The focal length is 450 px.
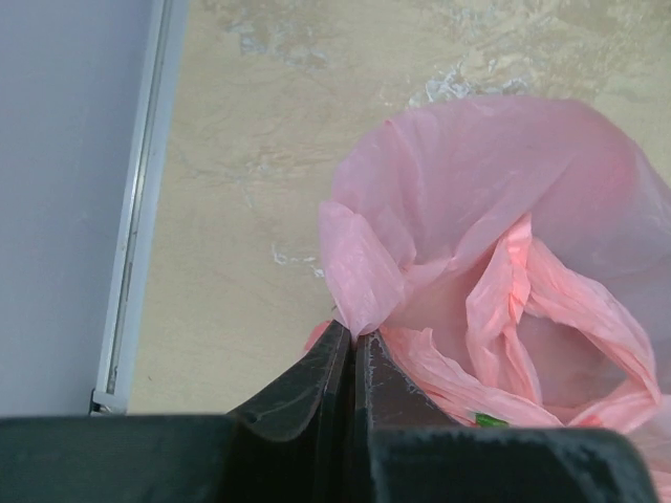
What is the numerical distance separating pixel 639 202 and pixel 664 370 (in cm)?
9.3

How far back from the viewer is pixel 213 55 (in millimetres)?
355

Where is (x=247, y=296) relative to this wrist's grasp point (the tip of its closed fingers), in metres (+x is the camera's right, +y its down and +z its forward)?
(-0.071, 0.008, 0.194)

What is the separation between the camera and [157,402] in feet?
1.196

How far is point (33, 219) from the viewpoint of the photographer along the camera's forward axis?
0.353 meters

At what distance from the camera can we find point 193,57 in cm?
36.0

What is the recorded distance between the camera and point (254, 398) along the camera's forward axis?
0.284 ft

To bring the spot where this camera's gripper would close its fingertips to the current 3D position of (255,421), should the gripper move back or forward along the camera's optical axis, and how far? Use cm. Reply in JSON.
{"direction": "back", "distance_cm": 7.7}

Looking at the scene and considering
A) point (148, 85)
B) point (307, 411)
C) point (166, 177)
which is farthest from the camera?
point (148, 85)

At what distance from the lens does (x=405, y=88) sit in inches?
12.16

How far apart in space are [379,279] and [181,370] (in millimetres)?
264

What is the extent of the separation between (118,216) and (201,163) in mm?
106

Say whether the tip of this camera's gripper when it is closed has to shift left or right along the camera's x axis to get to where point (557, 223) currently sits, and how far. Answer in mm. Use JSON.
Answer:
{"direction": "right", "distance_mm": 113}

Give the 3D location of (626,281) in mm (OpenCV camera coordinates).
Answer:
(162, 17, 234)

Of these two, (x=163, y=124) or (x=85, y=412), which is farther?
(x=85, y=412)

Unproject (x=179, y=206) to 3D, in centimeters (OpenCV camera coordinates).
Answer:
(-11.9, -3.4, 36.1)

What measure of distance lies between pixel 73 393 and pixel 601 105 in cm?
46.8

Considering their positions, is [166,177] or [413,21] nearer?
[413,21]

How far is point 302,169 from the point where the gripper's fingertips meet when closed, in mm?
204

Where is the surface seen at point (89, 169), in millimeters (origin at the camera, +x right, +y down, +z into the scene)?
(-199, -67, 387)

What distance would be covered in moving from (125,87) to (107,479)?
1.405 ft

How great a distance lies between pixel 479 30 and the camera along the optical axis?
0.294 metres

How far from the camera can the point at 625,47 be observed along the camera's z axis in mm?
266

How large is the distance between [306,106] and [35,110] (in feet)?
0.630

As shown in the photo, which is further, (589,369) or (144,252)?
(144,252)

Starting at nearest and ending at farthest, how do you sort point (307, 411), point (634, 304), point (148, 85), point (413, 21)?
point (307, 411), point (634, 304), point (413, 21), point (148, 85)

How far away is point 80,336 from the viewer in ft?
1.320
